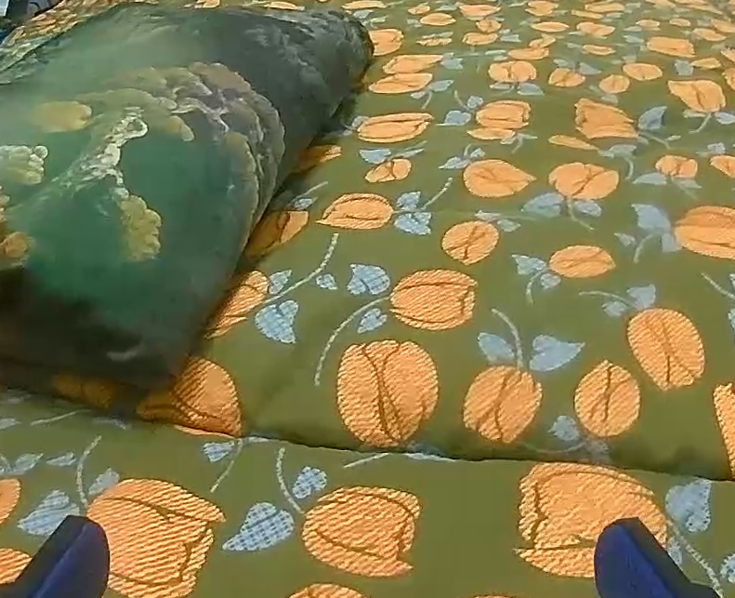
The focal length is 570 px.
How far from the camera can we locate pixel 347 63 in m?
0.398

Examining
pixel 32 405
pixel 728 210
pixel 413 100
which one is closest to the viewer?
pixel 32 405

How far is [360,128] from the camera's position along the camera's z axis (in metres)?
0.360

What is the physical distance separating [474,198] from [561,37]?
29.4cm

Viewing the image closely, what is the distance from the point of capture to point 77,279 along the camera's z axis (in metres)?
0.194

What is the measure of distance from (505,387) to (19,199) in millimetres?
199

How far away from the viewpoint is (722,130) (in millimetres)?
314

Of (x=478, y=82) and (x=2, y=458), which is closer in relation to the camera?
(x=2, y=458)

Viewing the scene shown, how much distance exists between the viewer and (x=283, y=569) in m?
0.144

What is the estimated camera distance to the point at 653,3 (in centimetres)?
54.9

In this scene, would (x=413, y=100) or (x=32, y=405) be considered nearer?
(x=32, y=405)

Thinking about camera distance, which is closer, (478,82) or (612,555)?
(612,555)

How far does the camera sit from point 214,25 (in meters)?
0.321

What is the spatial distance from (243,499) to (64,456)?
0.076m

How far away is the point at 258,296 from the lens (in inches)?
9.39

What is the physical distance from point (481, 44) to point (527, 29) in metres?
0.065

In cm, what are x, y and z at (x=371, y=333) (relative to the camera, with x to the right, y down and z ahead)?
(0.1, 1.3, 21.5)

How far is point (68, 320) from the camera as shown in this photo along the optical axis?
0.195 meters

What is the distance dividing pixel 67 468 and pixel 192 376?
6.0cm

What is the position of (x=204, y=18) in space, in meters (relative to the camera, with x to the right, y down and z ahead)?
(-0.102, -0.183, 0.328)

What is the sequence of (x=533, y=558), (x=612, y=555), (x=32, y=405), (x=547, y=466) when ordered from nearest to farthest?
(x=612, y=555), (x=533, y=558), (x=547, y=466), (x=32, y=405)

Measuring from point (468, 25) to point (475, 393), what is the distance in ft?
1.486

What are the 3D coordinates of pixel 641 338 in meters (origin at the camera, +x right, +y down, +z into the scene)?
(0.102, 0.013, 0.196)
